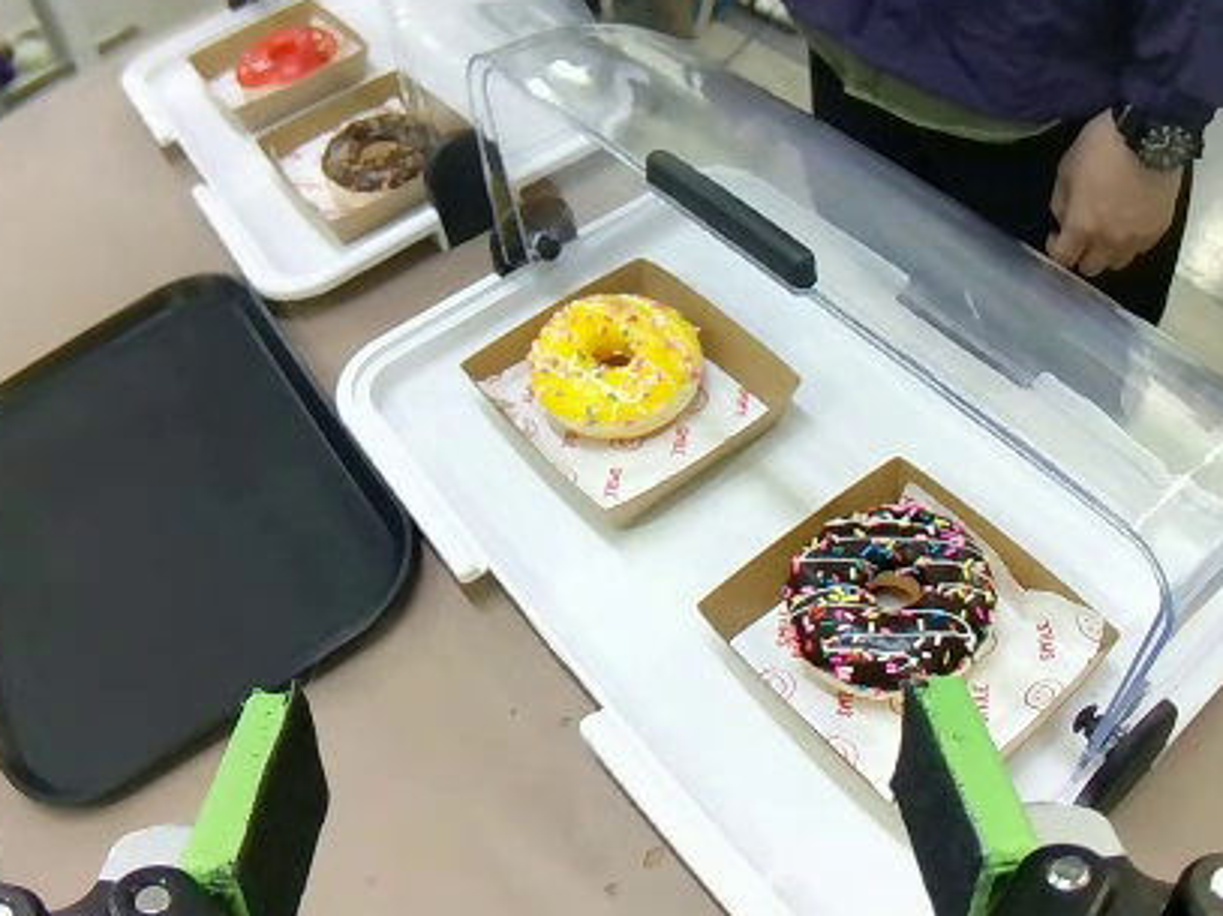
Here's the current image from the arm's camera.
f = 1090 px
1. If a robot asked for the rightmost of the sprinkled donut seen at <893, 590> and the yellow donut seen at <611, 358> picked the sprinkled donut seen at <893, 590>, did it make a mistake?
no
2. When the sprinkled donut seen at <893, 590> and the yellow donut seen at <611, 358> are slid together sideways, which edge of the sprinkled donut seen at <893, 590> makes contact, right or left?
left
